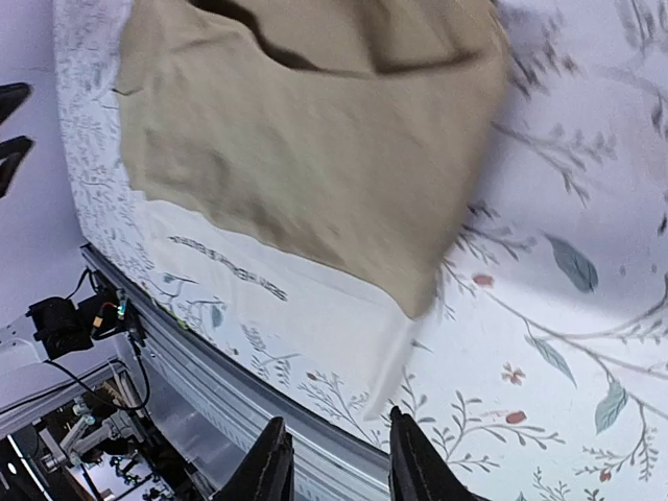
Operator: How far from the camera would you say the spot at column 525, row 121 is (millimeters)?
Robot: ~97 mm
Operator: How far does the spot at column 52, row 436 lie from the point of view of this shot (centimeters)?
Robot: ~63.5 cm
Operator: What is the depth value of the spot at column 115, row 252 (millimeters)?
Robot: ~423 mm
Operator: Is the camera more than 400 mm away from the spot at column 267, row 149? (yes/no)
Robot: no
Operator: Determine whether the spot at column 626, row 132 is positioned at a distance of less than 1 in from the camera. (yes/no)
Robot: no
